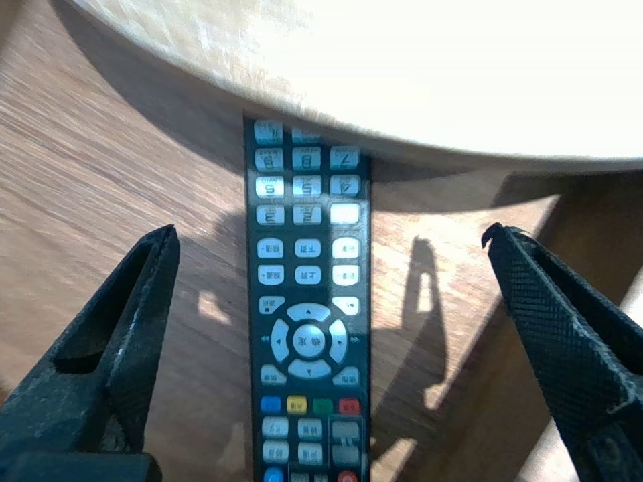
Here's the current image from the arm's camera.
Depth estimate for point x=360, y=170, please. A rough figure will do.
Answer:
16 centimetres
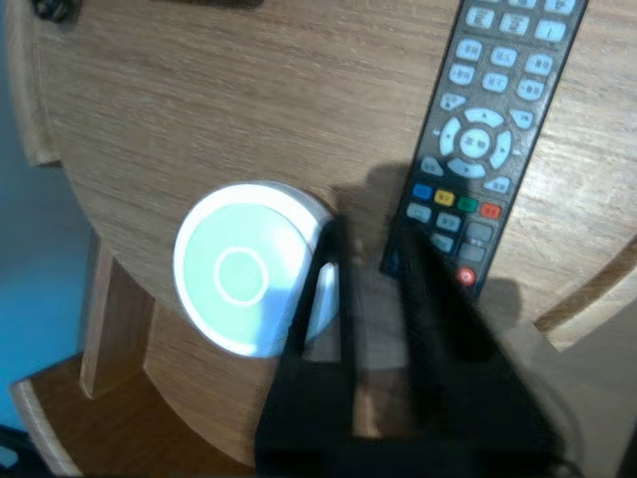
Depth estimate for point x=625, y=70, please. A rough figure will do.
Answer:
18 centimetres
